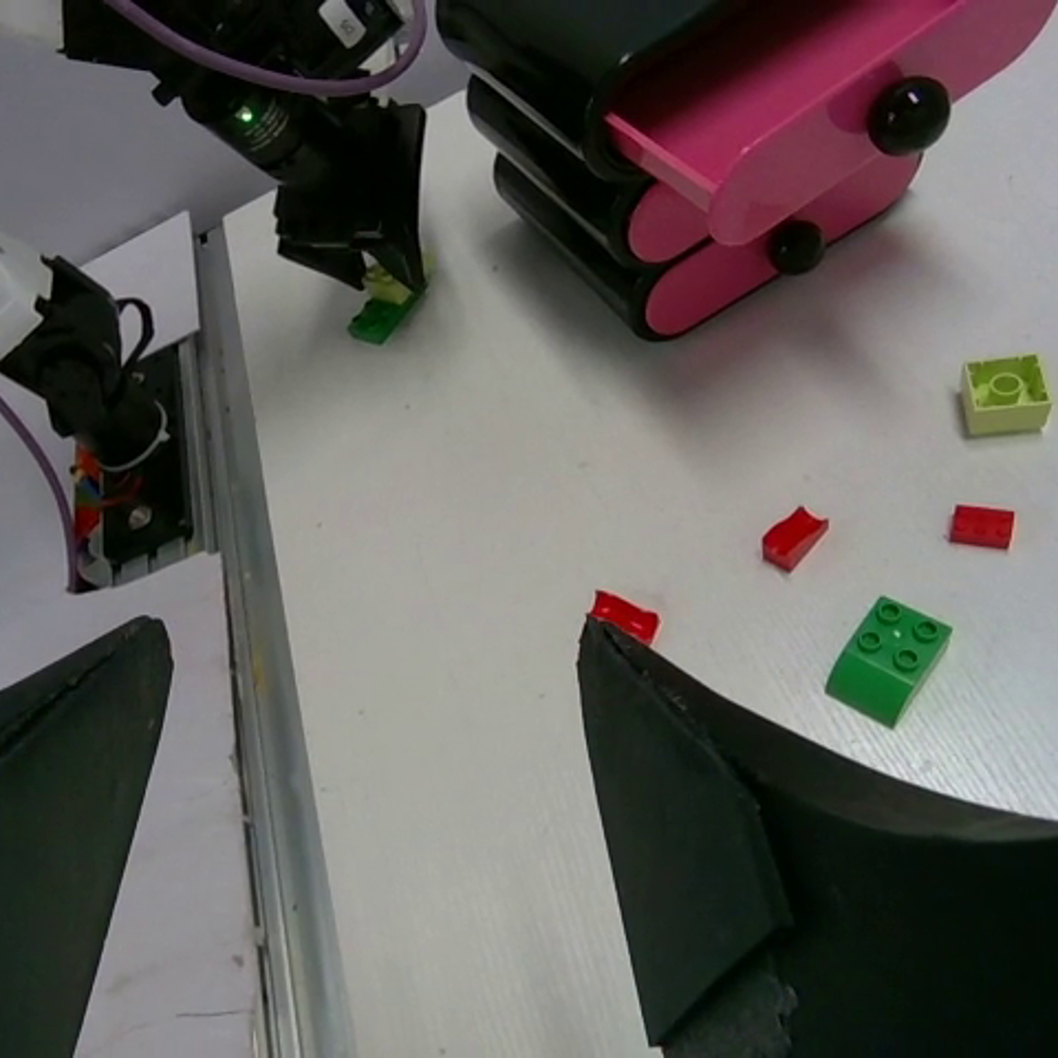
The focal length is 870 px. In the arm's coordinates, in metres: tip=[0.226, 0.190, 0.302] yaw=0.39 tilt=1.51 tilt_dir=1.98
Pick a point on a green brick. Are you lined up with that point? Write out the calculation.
Green brick: pixel (898, 644)
Going straight down, the gripper lands at: (629, 944)
Gap right in the image ≈ 0.135 m
Gap up in the image ≈ 0.108 m
Image right, in the arm's axes = (cos(yaw), sin(yaw)) = (cos(0.39), sin(0.39)) = (0.925, 0.380)
Image up, in the arm's axes = (-sin(yaw), cos(yaw)) = (-0.380, 0.925)
Move = gap right * image right + gap up * image up = 0.135 * (0.925, 0.380) + 0.108 * (-0.380, 0.925) = (0.084, 0.151) m
Goal = tip + move = (0.226, 0.190) + (0.084, 0.151) = (0.310, 0.341) m
Length of the move = sqrt(0.084^2 + 0.151^2) = 0.173 m
Lined up (within 0.02 m)? 0.173 >= 0.02, so no
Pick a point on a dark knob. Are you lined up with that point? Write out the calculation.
Dark knob: pixel (911, 111)
Going straight down, the gripper lands at: (629, 944)
Gap right in the image ≈ 0.178 m
Gap up in the image ≈ 0.273 m
Image right, in the arm's axes = (cos(yaw), sin(yaw)) = (cos(0.39), sin(0.39)) = (0.925, 0.380)
Image up, in the arm's axes = (-sin(yaw), cos(yaw)) = (-0.380, 0.925)
Move = gap right * image right + gap up * image up = 0.178 * (0.925, 0.380) + 0.273 * (-0.380, 0.925) = (0.061, 0.320) m
Goal = tip + move = (0.226, 0.190) + (0.061, 0.320) = (0.287, 0.510) m
Length of the move = sqrt(0.061^2 + 0.320^2) = 0.326 m
Lined up (within 0.02 m)? 0.326 >= 0.02, so no
